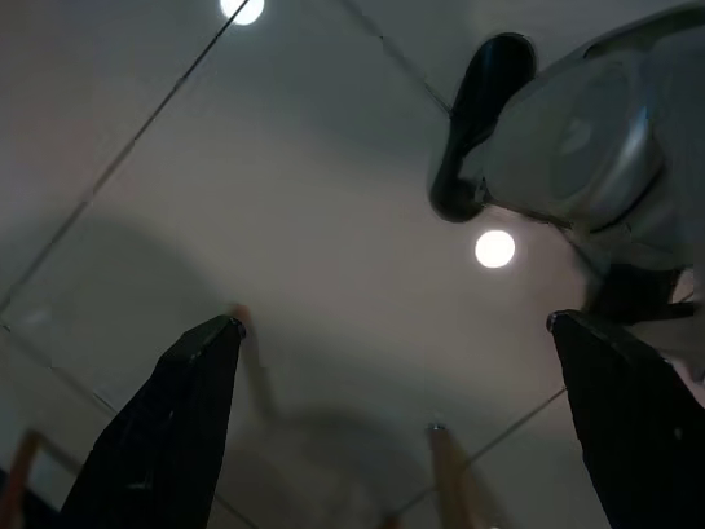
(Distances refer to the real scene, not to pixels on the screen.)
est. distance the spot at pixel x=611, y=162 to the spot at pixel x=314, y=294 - 47.8 cm
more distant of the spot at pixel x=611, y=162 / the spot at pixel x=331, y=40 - the spot at pixel x=331, y=40
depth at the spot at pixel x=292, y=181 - 60.9 cm
